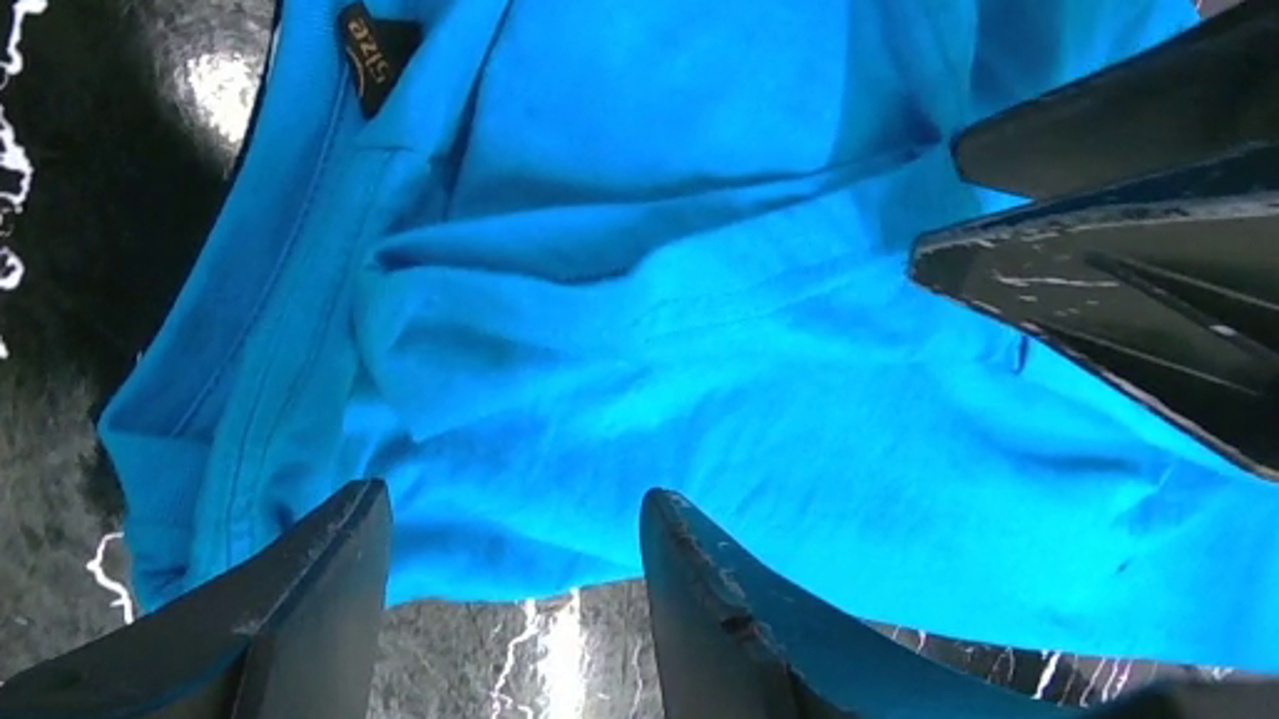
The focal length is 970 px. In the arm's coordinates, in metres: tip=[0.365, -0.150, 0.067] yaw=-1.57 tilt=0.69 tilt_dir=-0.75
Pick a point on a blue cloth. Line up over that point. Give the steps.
Blue cloth: at (598, 274)
Going straight down, the gripper lands at: (414, 419)
Error right in the picture ~ 0.037 m
Error up in the picture ~ 0.024 m
Picture right, in the arm's axes = (cos(yaw), sin(yaw)) = (cos(-1.57), sin(-1.57)) = (0.001, -1.000)
Picture up, in the arm's axes = (-sin(yaw), cos(yaw)) = (1.000, 0.001)
Move = error right * picture right + error up * picture up = 0.037 * (0.001, -1.000) + 0.024 * (1.000, 0.001) = (0.024, -0.037) m
Target = tip + move = (0.365, -0.150) + (0.024, -0.037) = (0.389, -0.187) m
Length of the move = sqrt(0.024**2 + (-0.037)**2) = 0.044 m
Lined up to begin with (within 0.02 m)? 0.044 >= 0.02, so no
